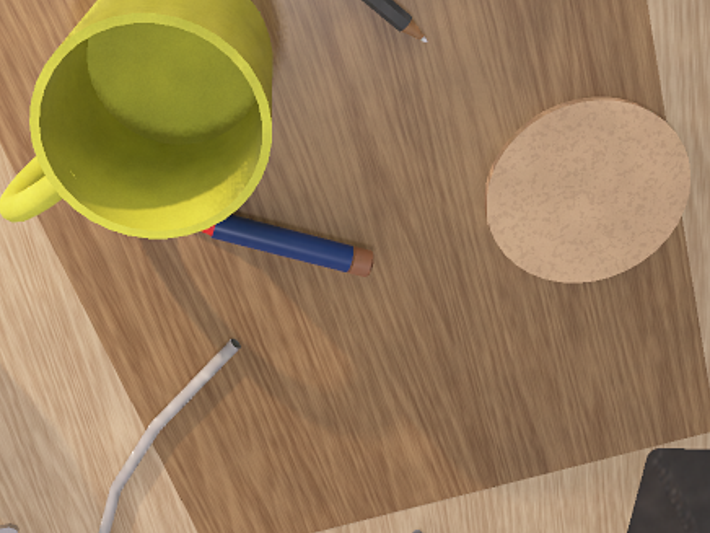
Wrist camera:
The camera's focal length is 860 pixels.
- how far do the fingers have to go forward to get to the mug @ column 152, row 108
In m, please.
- 0.249 meters
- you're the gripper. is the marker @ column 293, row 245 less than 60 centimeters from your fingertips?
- yes
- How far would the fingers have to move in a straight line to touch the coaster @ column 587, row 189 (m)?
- 0.300 meters
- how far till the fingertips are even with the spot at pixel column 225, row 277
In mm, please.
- 250 millimeters
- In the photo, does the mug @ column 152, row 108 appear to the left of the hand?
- yes
